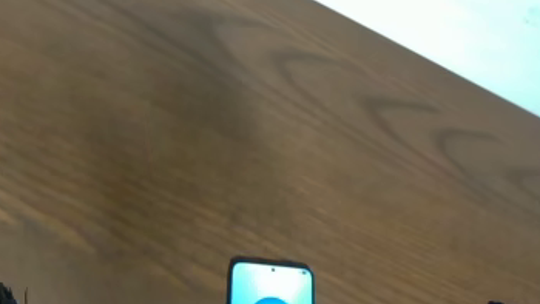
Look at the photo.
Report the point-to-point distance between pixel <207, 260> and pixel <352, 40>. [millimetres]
308
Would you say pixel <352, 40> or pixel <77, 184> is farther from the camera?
pixel <352, 40>
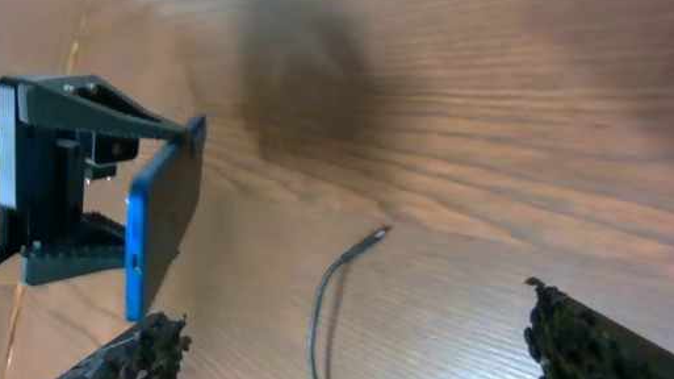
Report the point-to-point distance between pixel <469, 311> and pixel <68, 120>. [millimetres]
243
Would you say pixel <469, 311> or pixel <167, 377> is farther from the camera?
pixel <469, 311>
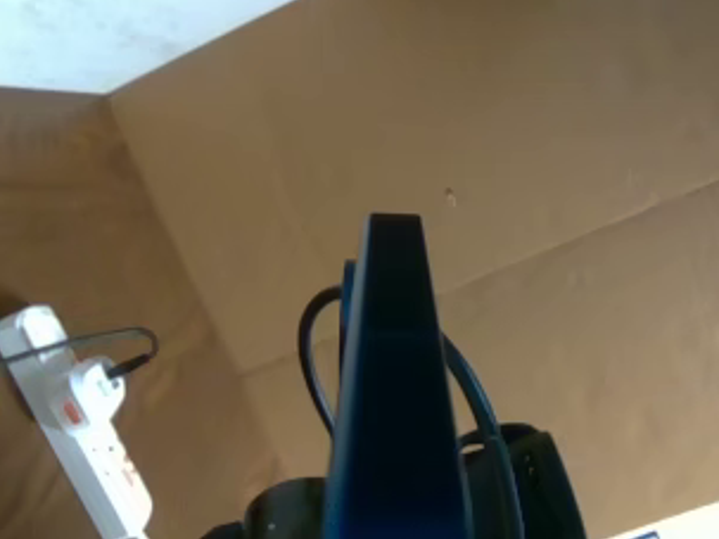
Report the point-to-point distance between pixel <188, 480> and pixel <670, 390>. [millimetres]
613
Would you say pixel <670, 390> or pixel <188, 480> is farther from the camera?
pixel <670, 390>
